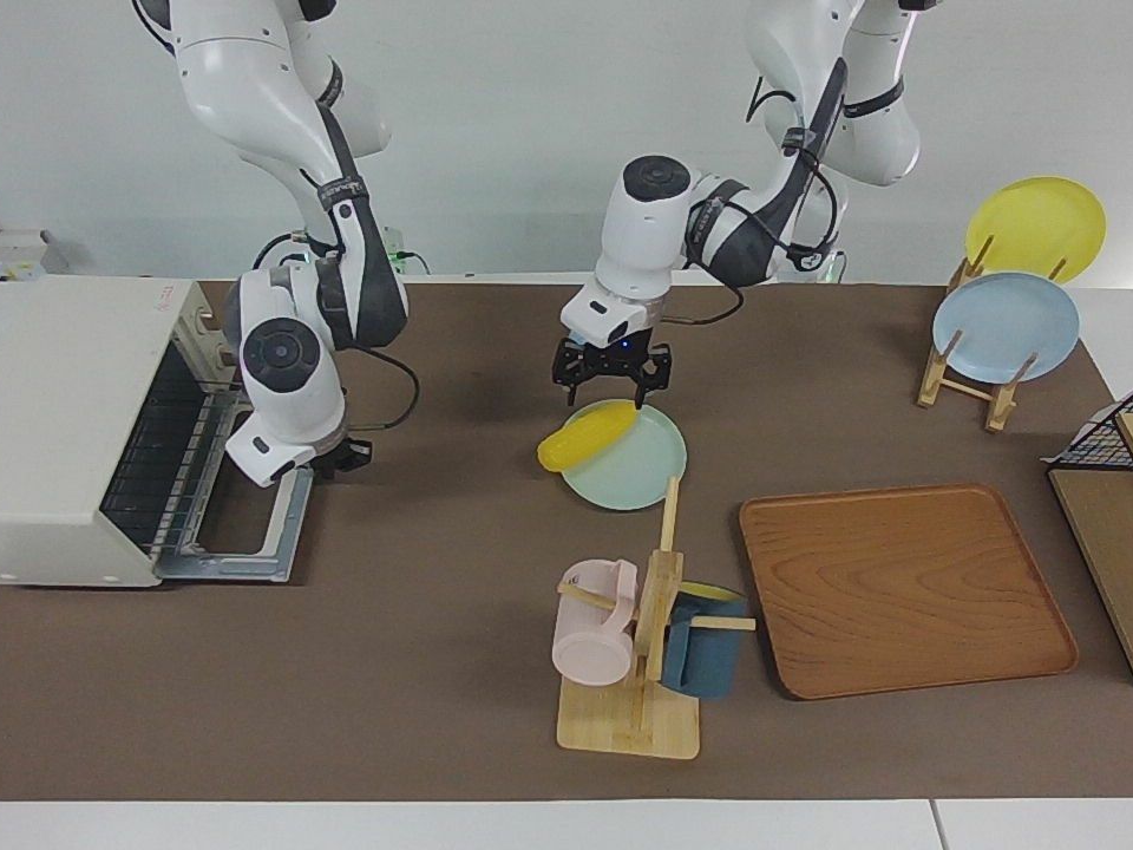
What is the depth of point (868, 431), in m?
1.072
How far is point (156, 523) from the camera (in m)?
0.929
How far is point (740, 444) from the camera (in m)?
1.059
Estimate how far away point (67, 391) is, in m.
0.837
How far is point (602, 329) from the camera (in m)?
0.803
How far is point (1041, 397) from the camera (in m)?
1.122
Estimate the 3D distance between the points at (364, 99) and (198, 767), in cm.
91.4
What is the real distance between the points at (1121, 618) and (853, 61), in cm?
80.4
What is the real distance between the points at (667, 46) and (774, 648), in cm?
126.3
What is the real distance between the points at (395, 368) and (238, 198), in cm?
99.7
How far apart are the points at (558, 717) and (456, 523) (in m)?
0.286
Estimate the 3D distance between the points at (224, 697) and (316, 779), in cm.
15.2
